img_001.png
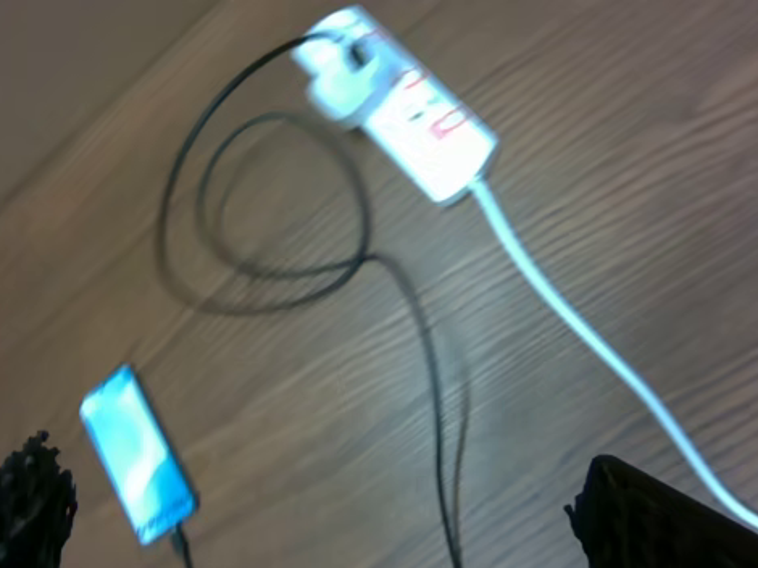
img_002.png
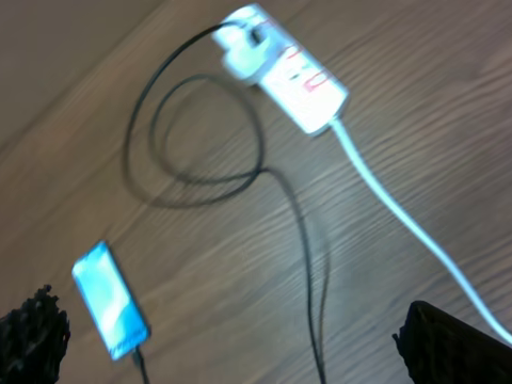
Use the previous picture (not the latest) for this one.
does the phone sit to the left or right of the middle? left
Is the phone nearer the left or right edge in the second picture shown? left
